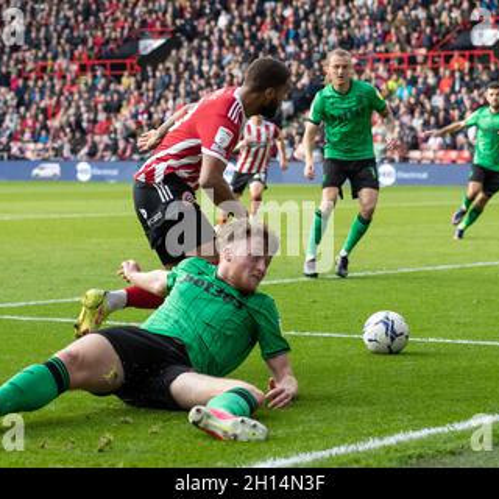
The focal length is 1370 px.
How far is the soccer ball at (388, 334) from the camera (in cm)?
878.1
